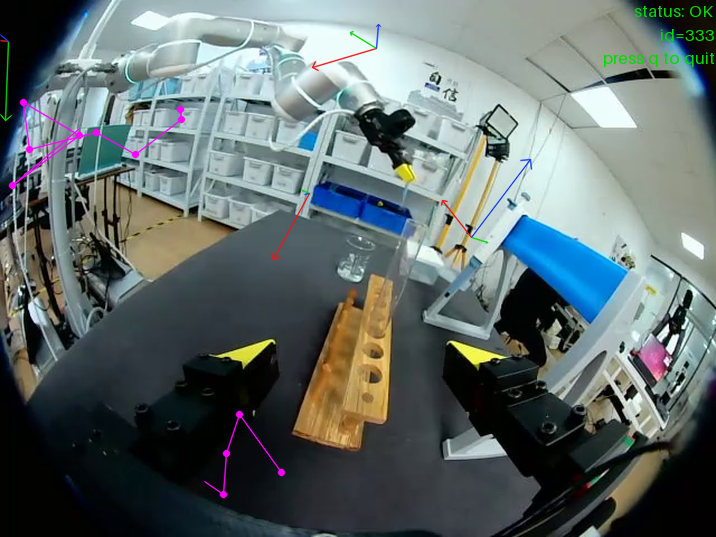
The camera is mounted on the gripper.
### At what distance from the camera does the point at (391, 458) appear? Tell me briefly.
Looks like 18.3 centimeters.

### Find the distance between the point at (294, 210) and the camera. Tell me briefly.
215.9 centimeters from the camera.

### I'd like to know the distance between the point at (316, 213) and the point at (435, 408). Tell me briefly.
~215.3 centimeters

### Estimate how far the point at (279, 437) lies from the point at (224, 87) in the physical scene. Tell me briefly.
Somewhere around 281.7 centimeters.

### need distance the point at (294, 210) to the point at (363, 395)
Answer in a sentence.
I'd say 218.0 centimeters.

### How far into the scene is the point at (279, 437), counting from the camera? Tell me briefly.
17.2 centimeters from the camera.

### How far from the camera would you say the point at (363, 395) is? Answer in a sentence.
I'd estimate 16.6 centimeters.

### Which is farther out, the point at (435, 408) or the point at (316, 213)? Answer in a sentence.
The point at (316, 213) is farther.

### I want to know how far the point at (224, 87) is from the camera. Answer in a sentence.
Its depth is about 163.0 centimeters.

